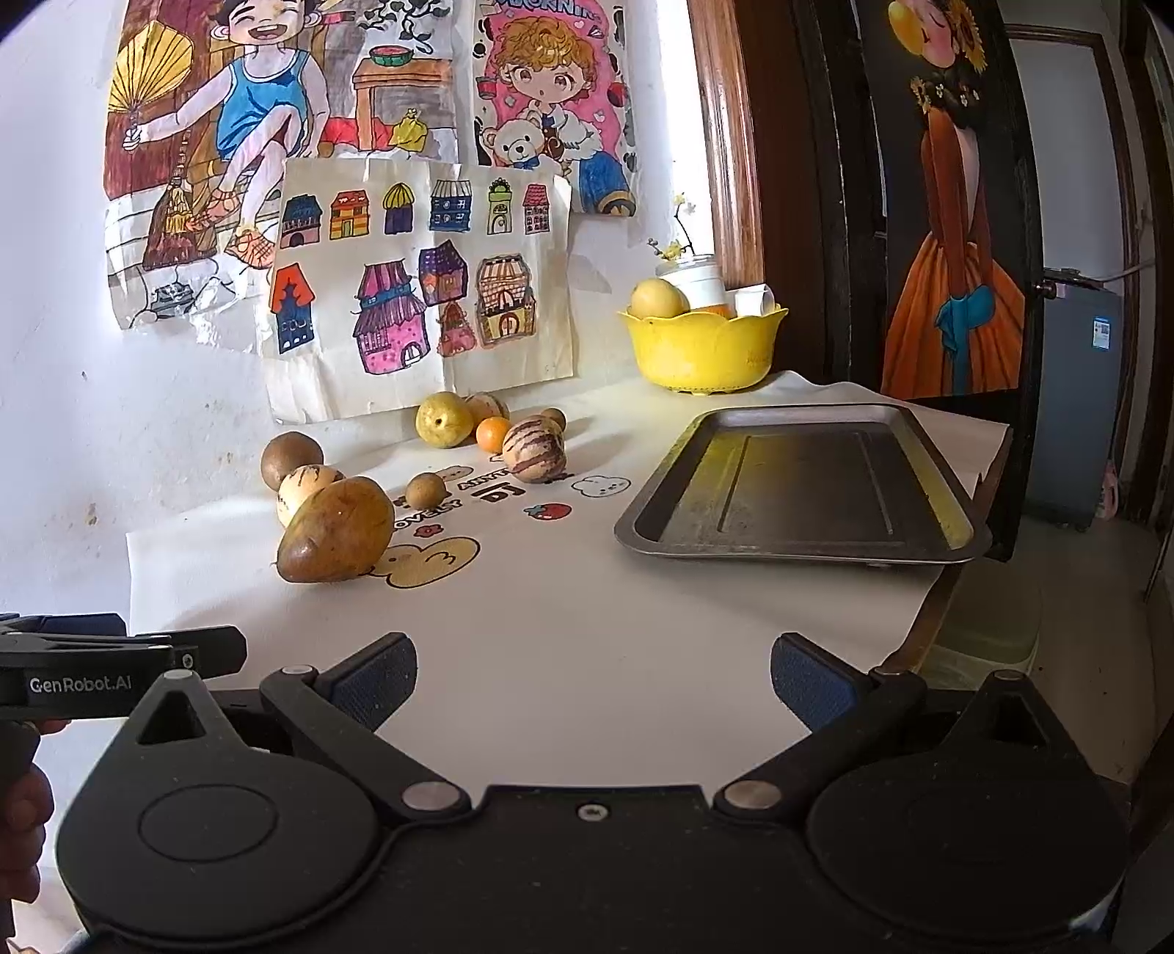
[request] how wide would u say the pale round fruit at <442, 419> is
[reply] 0.05 metres
[request] Distance between the metal tray at <813, 481> and the pale round fruit at <442, 419> please
[reply] 0.32 metres
[request] Tell me the distance between the camera and the small brown fruit at <291, 452>.
[reply] 0.41 metres
